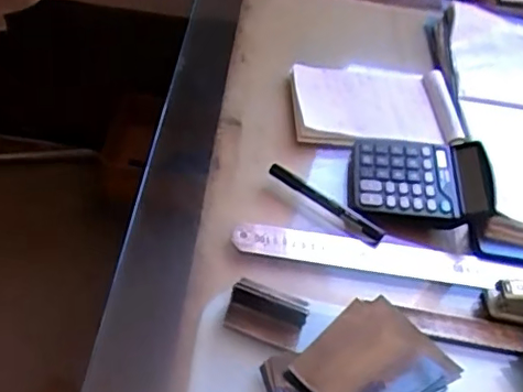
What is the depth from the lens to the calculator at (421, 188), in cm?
70.9
